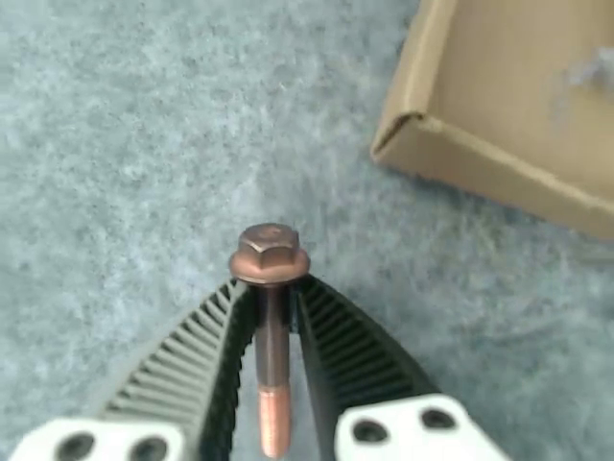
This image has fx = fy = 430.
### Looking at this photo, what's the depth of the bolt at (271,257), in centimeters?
10.8 centimeters.

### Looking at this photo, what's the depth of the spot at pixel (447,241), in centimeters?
14.4 centimeters.

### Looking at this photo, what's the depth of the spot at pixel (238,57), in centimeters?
15.4 centimeters.

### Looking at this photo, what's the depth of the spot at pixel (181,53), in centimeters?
15.4 centimeters.

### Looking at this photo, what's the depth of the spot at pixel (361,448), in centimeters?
6.9 centimeters.

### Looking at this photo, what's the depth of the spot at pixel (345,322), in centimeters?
10.1 centimeters.

